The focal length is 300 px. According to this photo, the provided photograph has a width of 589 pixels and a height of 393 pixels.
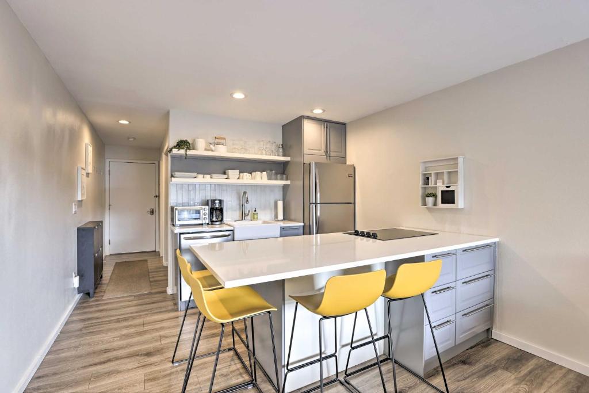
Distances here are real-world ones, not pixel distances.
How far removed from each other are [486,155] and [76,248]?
4.45 m

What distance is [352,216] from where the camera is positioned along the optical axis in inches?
171

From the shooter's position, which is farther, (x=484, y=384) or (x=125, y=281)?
(x=125, y=281)

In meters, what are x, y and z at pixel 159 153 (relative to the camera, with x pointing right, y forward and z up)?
(-3.00, 6.69, 0.96)

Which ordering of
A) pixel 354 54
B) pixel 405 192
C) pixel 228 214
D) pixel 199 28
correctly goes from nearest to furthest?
pixel 199 28, pixel 354 54, pixel 405 192, pixel 228 214

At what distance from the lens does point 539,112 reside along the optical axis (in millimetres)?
2387

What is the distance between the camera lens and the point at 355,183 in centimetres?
432

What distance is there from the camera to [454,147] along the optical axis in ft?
9.80

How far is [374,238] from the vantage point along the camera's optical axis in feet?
8.47

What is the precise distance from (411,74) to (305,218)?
2186 mm

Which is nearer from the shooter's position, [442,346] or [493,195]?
[442,346]

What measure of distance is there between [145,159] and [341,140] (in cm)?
460

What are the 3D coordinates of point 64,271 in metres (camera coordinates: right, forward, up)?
(-2.29, 3.00, -0.75)

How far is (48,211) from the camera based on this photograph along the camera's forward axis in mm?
2455

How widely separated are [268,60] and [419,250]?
187cm

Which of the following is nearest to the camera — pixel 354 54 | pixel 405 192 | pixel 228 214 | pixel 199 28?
pixel 199 28

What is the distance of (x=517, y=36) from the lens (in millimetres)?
2096

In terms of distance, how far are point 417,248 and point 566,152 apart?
137cm

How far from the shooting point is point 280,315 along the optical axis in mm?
1887

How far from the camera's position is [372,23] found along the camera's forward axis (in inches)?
76.2

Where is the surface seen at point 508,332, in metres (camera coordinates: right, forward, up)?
(1.85, 2.60, -1.17)

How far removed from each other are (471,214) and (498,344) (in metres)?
1.13

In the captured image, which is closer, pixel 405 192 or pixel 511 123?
pixel 511 123
